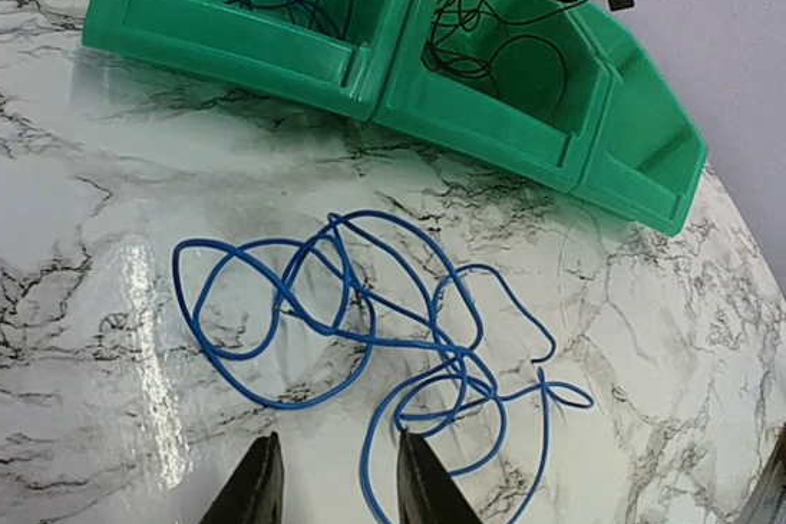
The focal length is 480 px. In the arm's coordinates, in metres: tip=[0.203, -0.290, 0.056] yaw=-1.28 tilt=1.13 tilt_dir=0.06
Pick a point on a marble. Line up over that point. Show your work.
Marble: pixel (48, 404)
Going straight down, the gripper lands at: (271, 475)
Error right in the image ≈ -0.068 m
Error up in the image ≈ 0.010 m
Image right, in the arm's axes = (cos(yaw), sin(yaw)) = (cos(-1.28), sin(-1.28)) = (0.287, -0.958)
Image up, in the arm's axes = (-sin(yaw), cos(yaw)) = (0.958, 0.287)
Move = error right × image right + error up × image up = -0.068 × (0.287, -0.958) + 0.010 × (0.958, 0.287) = (-0.010, 0.068) m
Goal = tip + move = (0.203, -0.290) + (-0.010, 0.068) = (0.193, -0.222) m
Length of the move = √((-0.010)² + 0.068²) = 0.069 m
Already lined up (within 0.02 m)? 0.069 ≥ 0.02, so no
